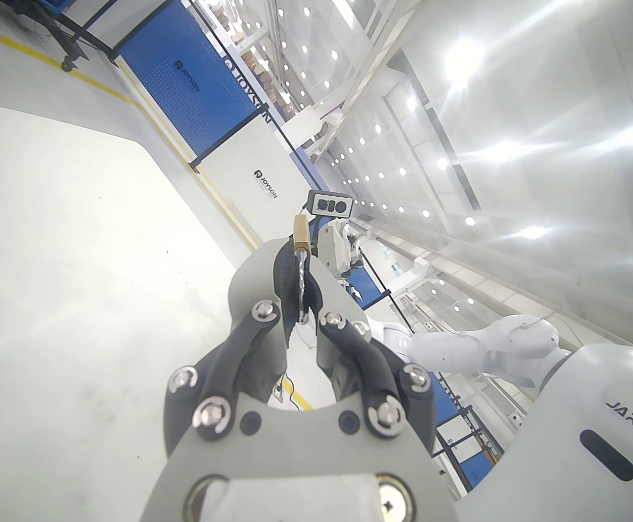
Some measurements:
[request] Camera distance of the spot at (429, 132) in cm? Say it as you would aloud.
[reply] Four hundred seventy-four centimetres
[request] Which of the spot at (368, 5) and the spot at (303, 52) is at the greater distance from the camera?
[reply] The spot at (303, 52)
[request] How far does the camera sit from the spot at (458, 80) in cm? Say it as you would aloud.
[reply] Three hundred sixty-seven centimetres
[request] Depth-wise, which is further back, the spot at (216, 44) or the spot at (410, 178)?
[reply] The spot at (410, 178)
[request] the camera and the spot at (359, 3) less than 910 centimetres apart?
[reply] Yes
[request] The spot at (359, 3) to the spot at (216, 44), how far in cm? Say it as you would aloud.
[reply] Two hundred ninety-two centimetres
